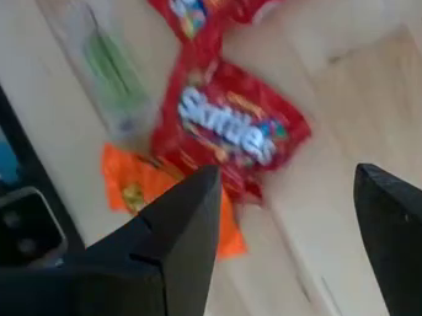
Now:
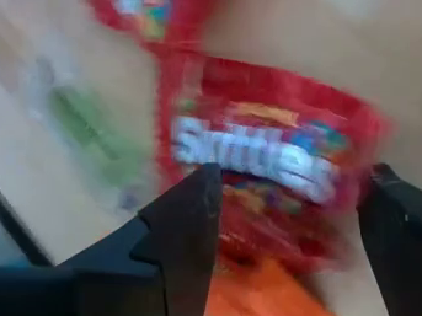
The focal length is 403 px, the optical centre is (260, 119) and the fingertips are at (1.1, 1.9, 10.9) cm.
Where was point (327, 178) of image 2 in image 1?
[270, 152]
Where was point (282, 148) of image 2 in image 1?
[250, 128]
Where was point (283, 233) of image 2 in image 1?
[236, 176]
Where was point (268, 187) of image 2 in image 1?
[233, 148]
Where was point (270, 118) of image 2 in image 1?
[248, 109]
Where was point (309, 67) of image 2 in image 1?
[278, 86]
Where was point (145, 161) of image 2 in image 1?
[151, 104]
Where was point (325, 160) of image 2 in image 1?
[272, 142]
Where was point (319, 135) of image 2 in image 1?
[273, 128]
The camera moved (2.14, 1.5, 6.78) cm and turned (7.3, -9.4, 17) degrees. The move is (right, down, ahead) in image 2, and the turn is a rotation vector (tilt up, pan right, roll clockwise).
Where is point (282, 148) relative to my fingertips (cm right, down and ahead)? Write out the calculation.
In image 1: (250, 128)
Lens distortion: small
Corrected for the turn = (250, 128) rotated by (-7.3, 9.4, -17) degrees = (327, 172)
Disparity in x = 327 − 282 = 45 px
Pixels from centre = 327 − 260 = 67 px
Depth = (focal length × move right − pixels from centre × move ahead) / disparity = (403 × 2.14 − 67 × 6.78) / 45 = (862.42 − 454.26) / 45 = 408.16 / 45 = 9.1 cm
Right of the camera = (x − centre x) × depth / focal length = (282 − 260) × 9.1 / 403 = 0.5 cm
Down from the camera = (y − centre y) × depth / focal length = (148 − 119) × 9.1 / 403 = 0.7 cm
Offset = (right, down, depth) − fingertips = (0.5, 0.7, 9.1) − (1.1, 1.9, 10.9) = (-0.6, -1.2, -1.8) cm
If I closed now, would that point be between the fingertips? maybe
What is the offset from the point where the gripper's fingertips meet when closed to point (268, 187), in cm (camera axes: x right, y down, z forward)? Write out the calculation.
In image 1: (233, 148)
Lens distortion: small
Corrected for the turn = (233, 148) rotated by (-7.3, 9.4, -17) degrees = (316, 197)
Disparity in x = 316 − 268 = 48 px
Pixels from centre = 316 − 260 = 56 px
Depth = (focal length × move right − pixels from centre × move ahead) / disparity = (403 × 2.14 − 56 × 6.78) / 48 = (862.42 − 379.68) / 48 = 482.74 / 48 = 10.1 cm
Right of the camera = (x − centre x) × depth / focal length = (268 − 260) × 10.1 / 403 = 0.2 cm
Down from the camera = (y − centre y) × depth / focal length = (187 − 119) × 10.1 / 403 = 1.7 cm
Offset = (right, down, depth) − fingertips = (0.2, 1.7, 10.1) − (1.1, 1.9, 10.9) = (-0.9, -0.2, -0.8) cm
If I closed now, would that point be between the fingertips? yes
